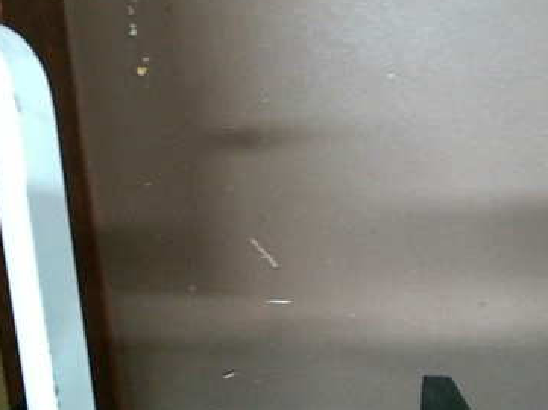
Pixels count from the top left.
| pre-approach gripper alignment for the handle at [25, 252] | Left: 44 mm, up: 48 mm |
